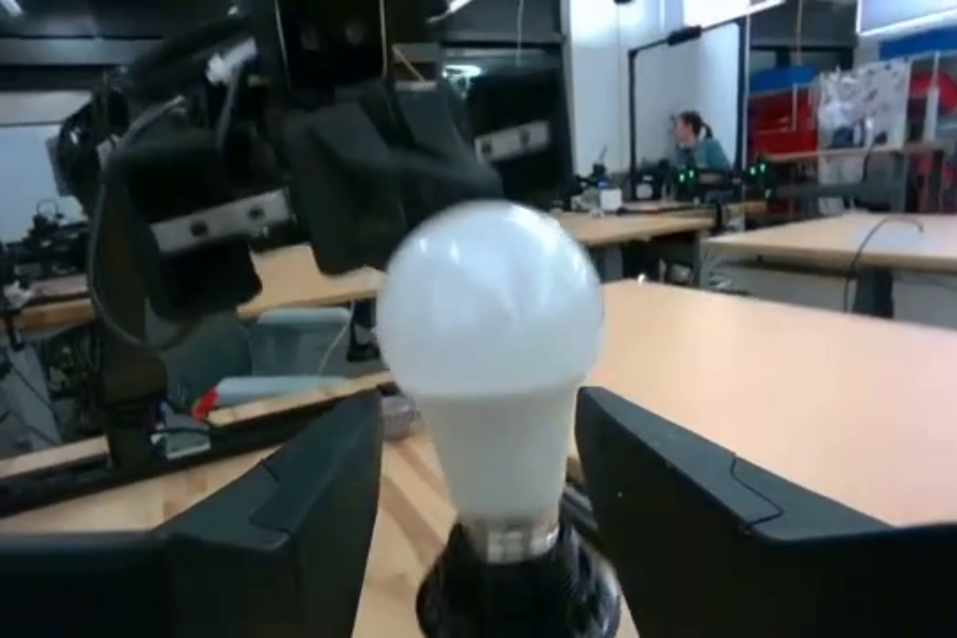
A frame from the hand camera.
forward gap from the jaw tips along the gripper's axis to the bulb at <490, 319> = 19 millimetres
